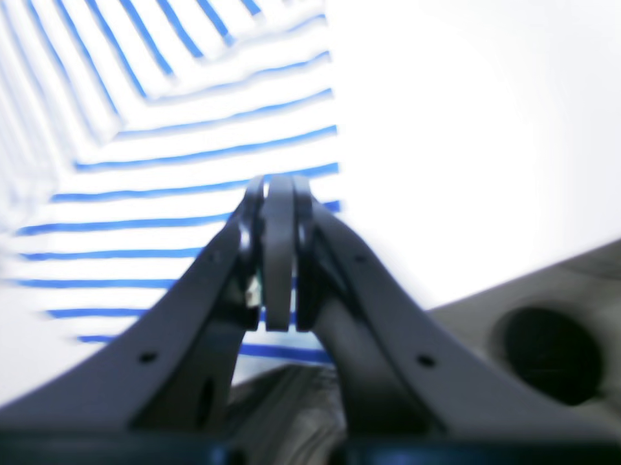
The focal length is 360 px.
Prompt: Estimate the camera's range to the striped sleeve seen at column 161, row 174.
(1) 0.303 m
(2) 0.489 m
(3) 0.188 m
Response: 3

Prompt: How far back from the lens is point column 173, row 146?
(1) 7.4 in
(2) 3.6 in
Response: 1

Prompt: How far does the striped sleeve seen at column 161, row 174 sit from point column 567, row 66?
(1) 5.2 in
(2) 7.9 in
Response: 2

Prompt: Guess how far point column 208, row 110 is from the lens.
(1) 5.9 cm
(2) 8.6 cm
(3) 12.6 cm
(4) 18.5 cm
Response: 4

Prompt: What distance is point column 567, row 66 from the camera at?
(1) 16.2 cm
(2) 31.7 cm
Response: 1

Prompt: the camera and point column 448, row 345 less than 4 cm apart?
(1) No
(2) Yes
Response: 1

